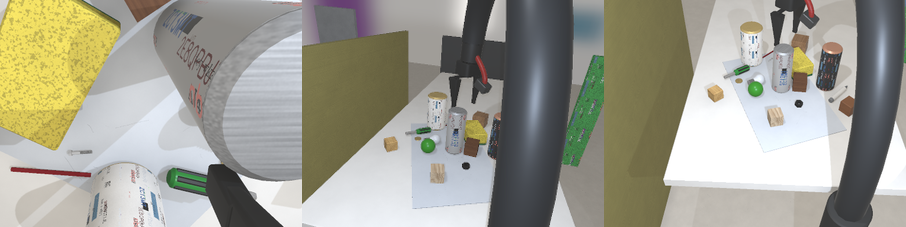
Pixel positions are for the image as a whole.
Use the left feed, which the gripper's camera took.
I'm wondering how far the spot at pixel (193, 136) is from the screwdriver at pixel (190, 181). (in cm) 4.0
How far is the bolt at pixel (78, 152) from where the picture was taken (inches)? 8.8
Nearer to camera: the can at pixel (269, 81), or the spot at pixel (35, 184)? can at pixel (269, 81)
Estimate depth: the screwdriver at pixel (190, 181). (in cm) 23.2
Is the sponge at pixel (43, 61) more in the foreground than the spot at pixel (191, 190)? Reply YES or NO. YES
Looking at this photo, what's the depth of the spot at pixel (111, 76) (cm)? 20.0
